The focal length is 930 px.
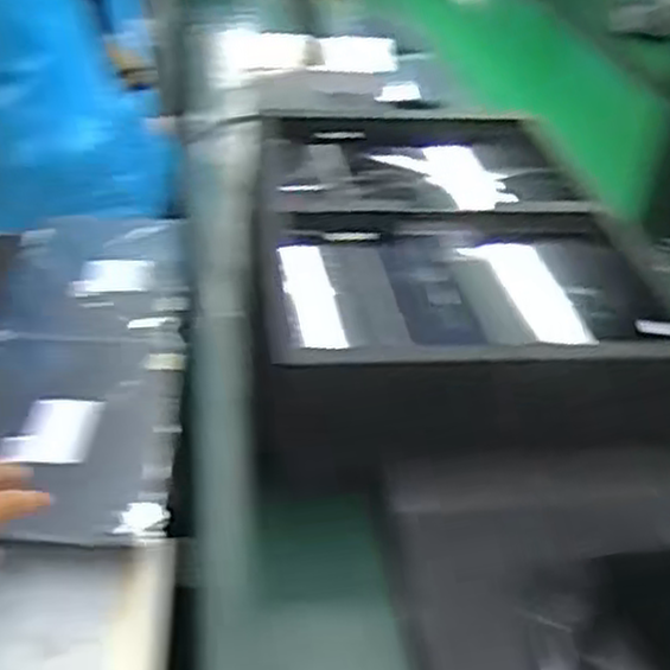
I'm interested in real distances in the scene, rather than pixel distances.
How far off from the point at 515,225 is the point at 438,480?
24.7 centimetres

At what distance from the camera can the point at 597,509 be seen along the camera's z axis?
1.867ft

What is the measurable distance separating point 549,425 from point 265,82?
0.54 metres

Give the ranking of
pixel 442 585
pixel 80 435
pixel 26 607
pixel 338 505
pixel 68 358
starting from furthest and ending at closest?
pixel 68 358, pixel 80 435, pixel 26 607, pixel 338 505, pixel 442 585

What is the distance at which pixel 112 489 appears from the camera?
0.71 metres

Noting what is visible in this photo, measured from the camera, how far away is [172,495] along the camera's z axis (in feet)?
2.35

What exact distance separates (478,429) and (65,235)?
1.873ft

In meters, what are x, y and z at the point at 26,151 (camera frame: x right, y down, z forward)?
(-0.432, -0.258, 1.301)

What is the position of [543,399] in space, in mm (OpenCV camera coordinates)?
(137, 42, 615)

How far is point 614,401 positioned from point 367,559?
0.19 meters

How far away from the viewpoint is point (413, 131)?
891 millimetres

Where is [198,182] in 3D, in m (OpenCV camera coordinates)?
(-0.156, -0.175, 1.062)

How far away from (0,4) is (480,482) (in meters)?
0.95

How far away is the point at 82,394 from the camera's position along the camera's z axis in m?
0.80

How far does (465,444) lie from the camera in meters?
0.62

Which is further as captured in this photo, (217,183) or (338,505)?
(217,183)

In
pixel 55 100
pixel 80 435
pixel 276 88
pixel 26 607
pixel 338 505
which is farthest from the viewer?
pixel 55 100

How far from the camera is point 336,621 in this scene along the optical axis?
529 mm

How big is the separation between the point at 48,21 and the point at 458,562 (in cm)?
94.2

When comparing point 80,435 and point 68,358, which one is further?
point 68,358

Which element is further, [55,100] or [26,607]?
[55,100]

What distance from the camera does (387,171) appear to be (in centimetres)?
82.4

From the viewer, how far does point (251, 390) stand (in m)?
0.67
